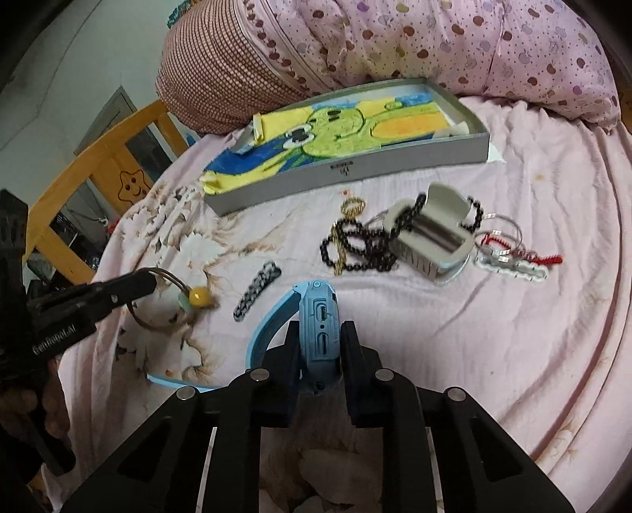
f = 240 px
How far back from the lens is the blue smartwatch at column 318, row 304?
110 mm
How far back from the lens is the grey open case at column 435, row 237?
147 mm
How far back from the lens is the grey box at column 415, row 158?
211 mm
